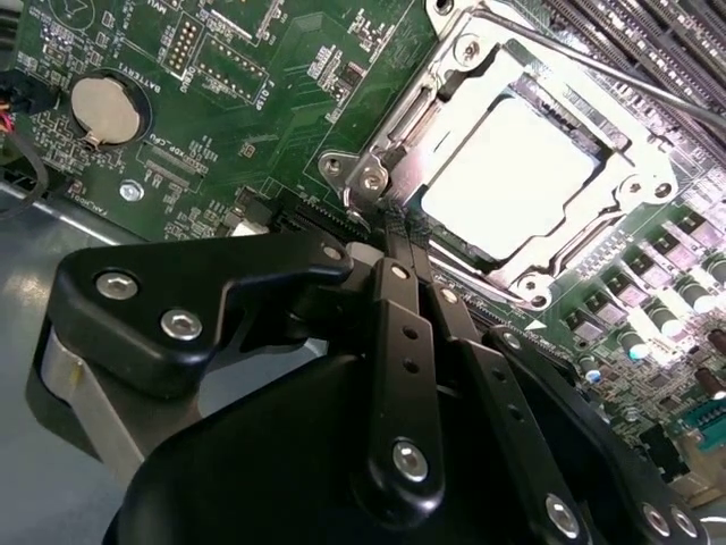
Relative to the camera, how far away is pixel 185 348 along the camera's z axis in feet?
0.224

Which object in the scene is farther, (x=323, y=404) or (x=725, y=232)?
(x=725, y=232)

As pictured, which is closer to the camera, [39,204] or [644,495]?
[644,495]

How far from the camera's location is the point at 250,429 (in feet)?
0.213

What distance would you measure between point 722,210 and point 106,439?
188 millimetres

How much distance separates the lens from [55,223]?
149mm

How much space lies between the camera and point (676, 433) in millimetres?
209

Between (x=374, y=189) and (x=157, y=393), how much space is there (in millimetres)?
94

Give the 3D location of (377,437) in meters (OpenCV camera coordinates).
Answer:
(0.002, 0.024, 0.064)

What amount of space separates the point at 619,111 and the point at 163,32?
0.135 meters

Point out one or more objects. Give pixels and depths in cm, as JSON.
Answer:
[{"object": "thin metal locking lever", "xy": [634, 82], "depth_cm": 12.8}, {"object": "silvery cpu cover", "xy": [455, 78], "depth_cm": 12.7}]

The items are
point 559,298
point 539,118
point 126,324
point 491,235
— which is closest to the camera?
point 126,324

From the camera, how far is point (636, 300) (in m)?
0.163

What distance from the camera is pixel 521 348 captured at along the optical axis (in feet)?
0.383

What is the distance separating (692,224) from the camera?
0.151m

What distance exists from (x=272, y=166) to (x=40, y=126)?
0.246ft

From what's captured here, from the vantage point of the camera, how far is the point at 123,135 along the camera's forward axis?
0.137 metres

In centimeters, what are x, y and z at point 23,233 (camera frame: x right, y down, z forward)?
(-10.9, -1.2, 14.4)
